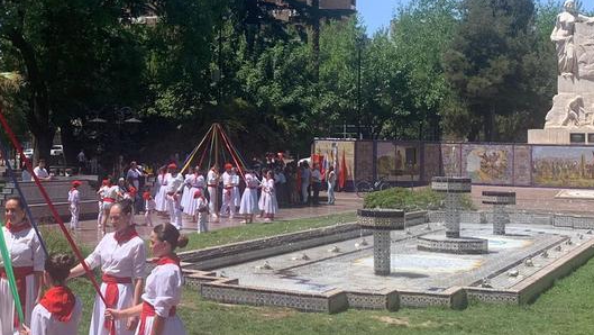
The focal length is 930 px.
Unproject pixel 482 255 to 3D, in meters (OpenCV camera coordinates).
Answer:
(3.67, 1.75, 19.66)

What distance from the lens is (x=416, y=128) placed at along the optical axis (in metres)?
54.8

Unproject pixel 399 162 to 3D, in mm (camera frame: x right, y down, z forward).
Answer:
(4303, -248, 41144)

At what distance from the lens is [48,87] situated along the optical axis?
36.0m

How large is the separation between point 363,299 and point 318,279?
298 cm

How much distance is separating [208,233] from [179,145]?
17179 mm

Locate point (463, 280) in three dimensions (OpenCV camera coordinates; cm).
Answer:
(270, 184, 1609)

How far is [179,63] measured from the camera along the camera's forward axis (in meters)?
37.0

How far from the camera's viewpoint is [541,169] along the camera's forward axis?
39491 millimetres

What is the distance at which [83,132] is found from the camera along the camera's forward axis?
40.2 meters

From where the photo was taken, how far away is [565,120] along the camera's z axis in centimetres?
4089

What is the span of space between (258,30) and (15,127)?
47.9ft

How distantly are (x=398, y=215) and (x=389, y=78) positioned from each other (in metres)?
33.6

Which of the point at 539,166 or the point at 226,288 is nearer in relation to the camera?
the point at 226,288

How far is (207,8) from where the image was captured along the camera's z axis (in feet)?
115

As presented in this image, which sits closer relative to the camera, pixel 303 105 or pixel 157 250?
pixel 157 250

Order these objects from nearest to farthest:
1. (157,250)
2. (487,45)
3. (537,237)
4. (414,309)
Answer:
(157,250) < (414,309) < (537,237) < (487,45)

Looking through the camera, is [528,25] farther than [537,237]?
Yes

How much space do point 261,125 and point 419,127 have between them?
1695cm

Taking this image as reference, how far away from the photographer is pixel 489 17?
5617 cm

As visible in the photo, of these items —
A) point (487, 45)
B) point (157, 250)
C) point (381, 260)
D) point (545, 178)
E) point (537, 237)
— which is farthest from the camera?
point (487, 45)

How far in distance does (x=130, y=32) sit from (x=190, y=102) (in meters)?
4.22

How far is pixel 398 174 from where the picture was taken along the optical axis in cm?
4120
